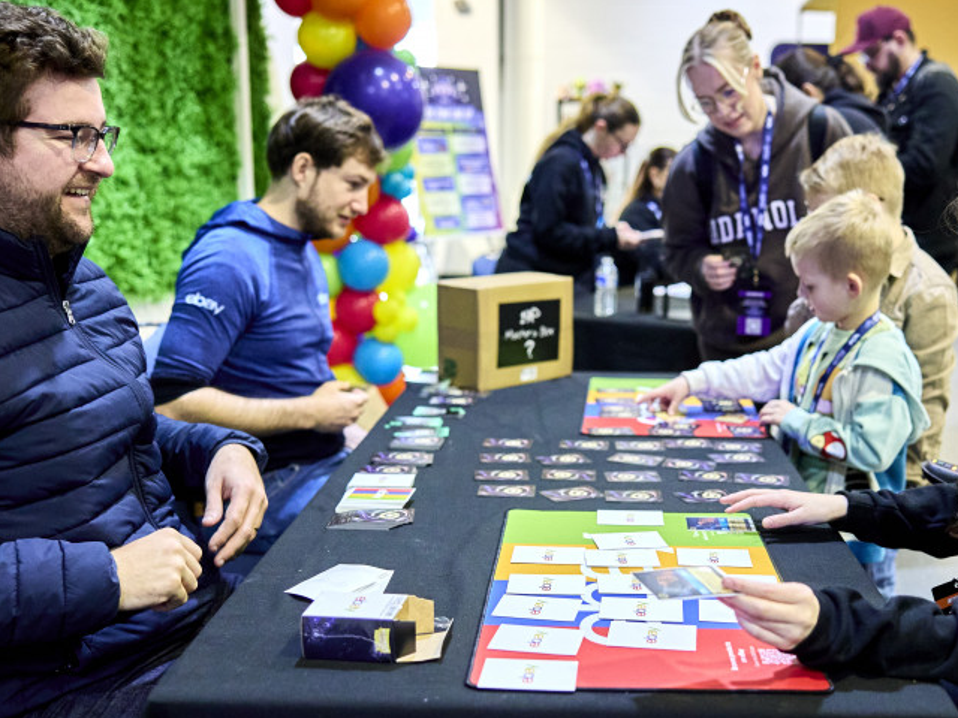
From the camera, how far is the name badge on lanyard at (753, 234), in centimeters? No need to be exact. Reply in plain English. The depth of the name badge on lanyard at (753, 234) is 304 cm.
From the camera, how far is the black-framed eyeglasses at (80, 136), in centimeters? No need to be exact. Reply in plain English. The depth of the black-framed eyeglasses at (80, 136) is 162 cm.
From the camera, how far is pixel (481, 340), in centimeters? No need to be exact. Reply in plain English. The depth of pixel (481, 340) is 247 cm.
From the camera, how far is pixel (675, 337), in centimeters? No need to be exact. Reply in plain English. The depth of pixel (675, 337) is 387 cm.
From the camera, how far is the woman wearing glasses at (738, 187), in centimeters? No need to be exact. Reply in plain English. The depth of the woman wearing glasses at (738, 187) is 303 cm.
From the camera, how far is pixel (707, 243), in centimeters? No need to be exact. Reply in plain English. The depth of pixel (707, 243) is 317 cm.
